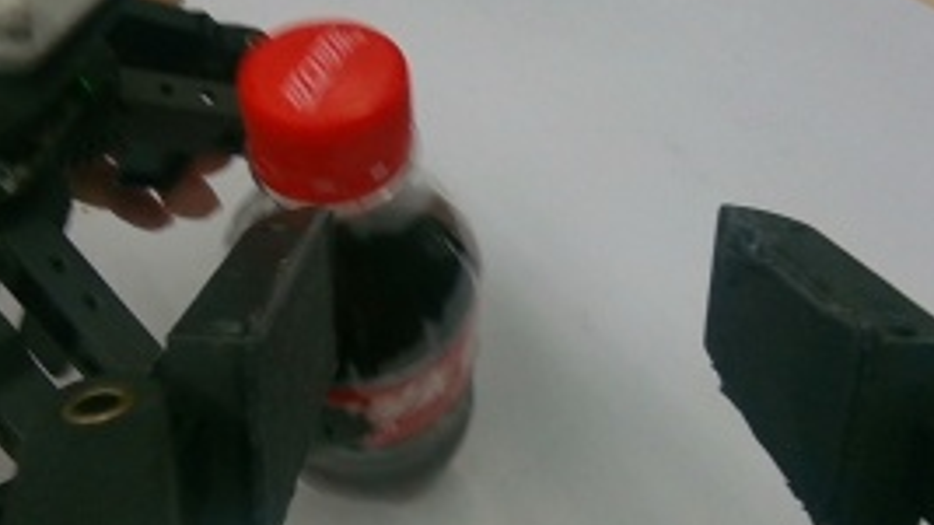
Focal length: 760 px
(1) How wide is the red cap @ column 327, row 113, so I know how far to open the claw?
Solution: Around 2.9cm, I'd say.
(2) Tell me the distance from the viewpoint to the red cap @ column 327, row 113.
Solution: Roughly 12.6cm.
